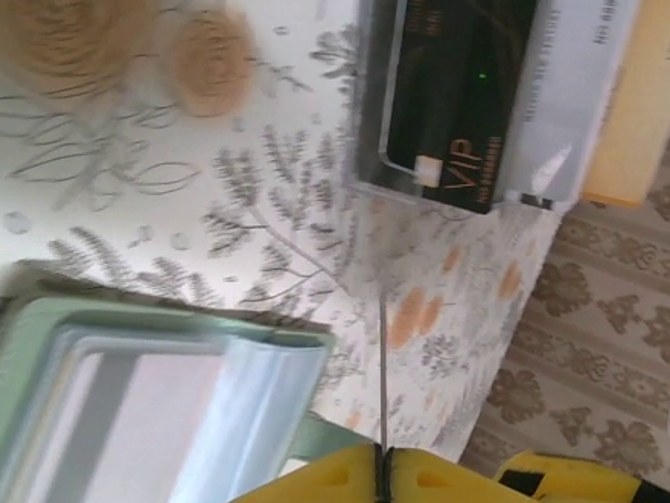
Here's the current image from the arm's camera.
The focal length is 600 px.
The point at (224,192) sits 17.7 cm from the camera.
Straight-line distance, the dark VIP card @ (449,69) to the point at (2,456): 16.7 cm.
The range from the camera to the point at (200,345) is 17.6 cm.
